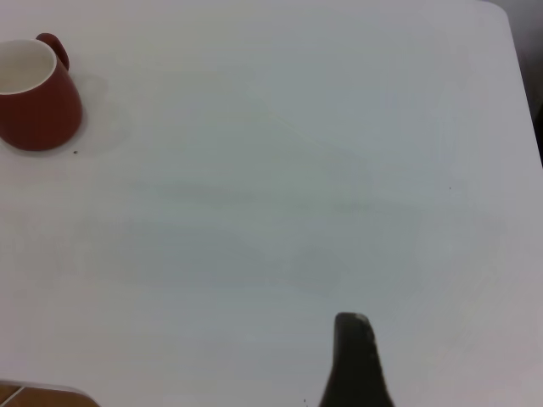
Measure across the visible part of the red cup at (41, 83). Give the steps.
Physical span ≈ 12.2 cm
Endpoints: (41, 34), (41, 149)
Span in the image = 149 - 34 = 115 px
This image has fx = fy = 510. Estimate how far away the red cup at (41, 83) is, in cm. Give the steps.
Depth = focal length · physical span / span in the image = 510 · 12.2 / 115 = 54.1 cm
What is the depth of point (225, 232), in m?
0.522
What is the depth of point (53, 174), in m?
0.550
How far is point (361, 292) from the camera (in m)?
0.494
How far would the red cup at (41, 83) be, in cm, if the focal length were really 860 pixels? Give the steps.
Depth = focal length · physical span / span in the image = 860 · 12.2 / 115 = 91.2 cm
